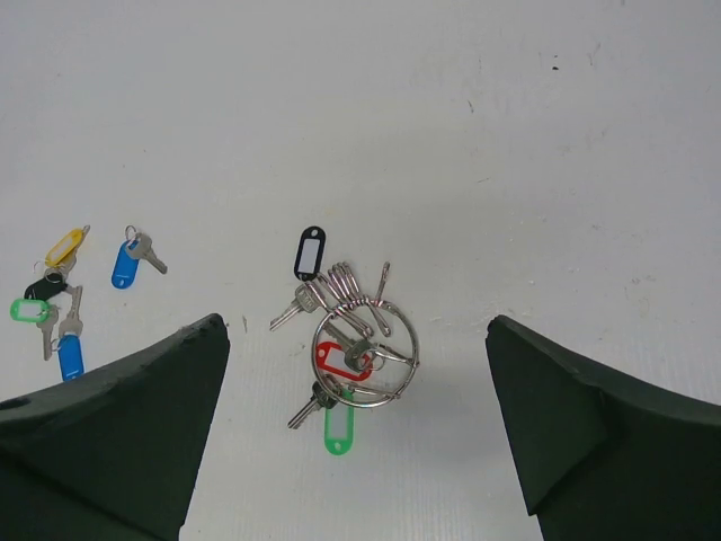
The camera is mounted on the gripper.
Along the direction of approach, how far does the silver key seen at (143, 250) lie ahead of the tips? -> 19.7 centimeters
Along the approach axis only, how far from the fingertips to the green-capped key seen at (30, 310)? -> 16.0 centimeters
does the gripper need to shift right to line up with the red-capped key seen at (329, 354) -> no
Would the hand remain short of the red-capped key seen at (329, 354) following a 15 centimeters forward move along its axis? -> no
side-to-side offset of the silver key seen at (143, 250) from fingertips -> left by 20.5 centimeters
Does the green-capped key seen at (30, 310) appear on the right-hand side relative to the gripper? -> no
